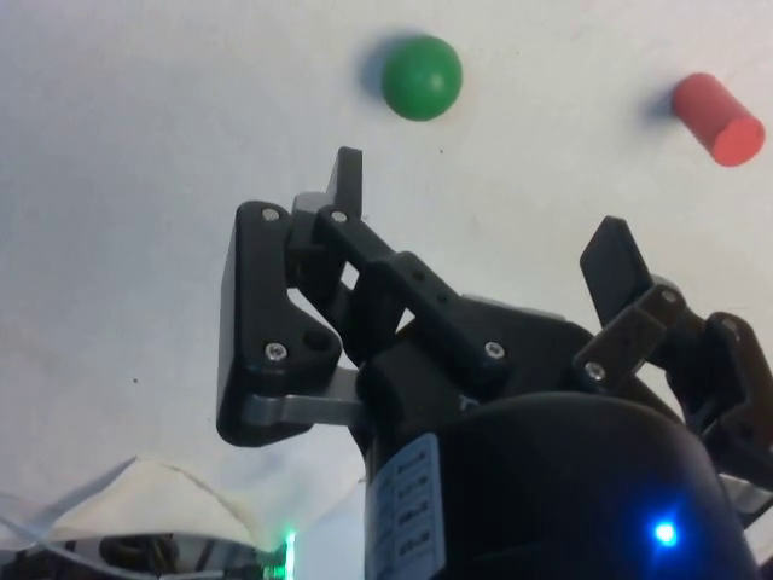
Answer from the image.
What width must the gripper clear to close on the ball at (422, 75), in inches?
approx. 1.7 in
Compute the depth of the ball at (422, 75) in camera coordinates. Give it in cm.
approx. 37.7 cm
